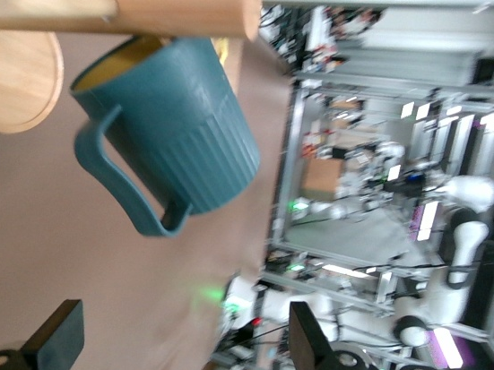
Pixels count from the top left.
> Looking at the image, is the pole at (x=145, y=7) situated on the gripper's left or right?
My answer: left.
> Could you estimate how far the cup at (x=180, y=128) is from the fingertips of the gripper?
About 85 mm straight-line.
> Does the robot need to move its hand up or down, as its camera sees things, to point at the pole at (x=145, y=7)?
Direction: up.
